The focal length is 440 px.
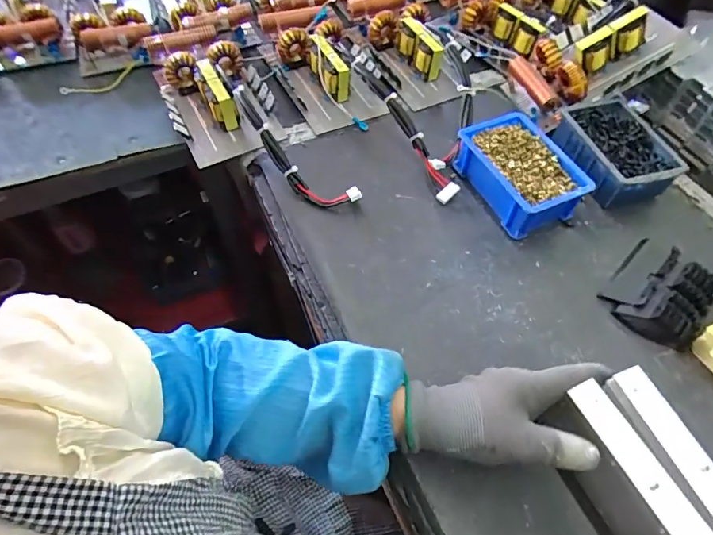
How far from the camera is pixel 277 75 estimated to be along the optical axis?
65.5 cm

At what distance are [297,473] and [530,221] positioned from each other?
1.284ft

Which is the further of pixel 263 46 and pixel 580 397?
pixel 263 46

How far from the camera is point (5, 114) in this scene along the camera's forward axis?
0.65m

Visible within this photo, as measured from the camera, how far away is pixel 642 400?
1.125 ft

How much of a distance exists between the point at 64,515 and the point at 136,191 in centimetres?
100.3

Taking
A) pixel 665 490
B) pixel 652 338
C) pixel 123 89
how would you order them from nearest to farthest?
1. pixel 665 490
2. pixel 652 338
3. pixel 123 89

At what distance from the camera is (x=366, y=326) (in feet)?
1.49

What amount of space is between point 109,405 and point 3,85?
696 mm

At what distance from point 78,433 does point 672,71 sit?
77.1 cm

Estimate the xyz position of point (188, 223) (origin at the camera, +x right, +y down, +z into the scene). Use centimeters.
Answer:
(-42.6, -11.1, 112.8)

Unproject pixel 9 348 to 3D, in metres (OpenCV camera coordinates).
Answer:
(-0.178, 0.042, 0.227)

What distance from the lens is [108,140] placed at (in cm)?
60.0

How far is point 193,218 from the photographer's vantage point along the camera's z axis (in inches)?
44.46

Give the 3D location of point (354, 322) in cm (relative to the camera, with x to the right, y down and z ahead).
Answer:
(-0.2, 5.7, 45.8)

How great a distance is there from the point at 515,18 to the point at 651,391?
62.5 centimetres

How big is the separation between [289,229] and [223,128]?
0.604 feet

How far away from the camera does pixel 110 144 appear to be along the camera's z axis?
23.51 inches

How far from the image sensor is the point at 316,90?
25.67 inches

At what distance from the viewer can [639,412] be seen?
1.117 feet

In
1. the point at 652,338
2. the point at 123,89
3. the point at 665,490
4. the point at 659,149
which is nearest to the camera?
the point at 665,490

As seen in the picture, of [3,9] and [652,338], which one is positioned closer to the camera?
[652,338]

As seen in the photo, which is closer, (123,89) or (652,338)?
(652,338)
